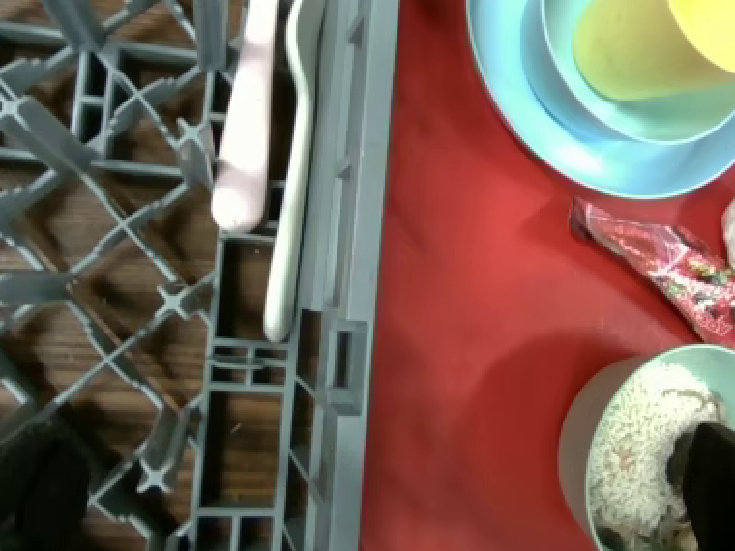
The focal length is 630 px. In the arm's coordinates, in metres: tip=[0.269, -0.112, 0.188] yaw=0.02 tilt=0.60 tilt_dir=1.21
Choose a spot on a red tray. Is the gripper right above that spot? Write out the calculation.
Red tray: pixel (511, 308)
Spot straight below the gripper: (278, 349)
Offset right in the picture ≈ 0.116 m
Offset up in the picture ≈ 0.019 m
Picture right, in the arm's axes = (cos(yaw), sin(yaw)) = (cos(0.02), sin(0.02)) = (1.000, 0.020)
Picture up, in the arm's axes = (-sin(yaw), cos(yaw)) = (-0.020, 1.000)
Move = offset right · picture right + offset up · picture up = 0.116 · (1.000, 0.020) + 0.019 · (-0.020, 1.000) = (0.116, 0.021) m
Goal = tip + move = (0.269, -0.112) + (0.116, 0.021) = (0.385, -0.091) m
Distance to move = √(0.116² + 0.021²) = 0.118 m
Lined up (within 0.02 m)? 0.118 ≥ 0.02, so no
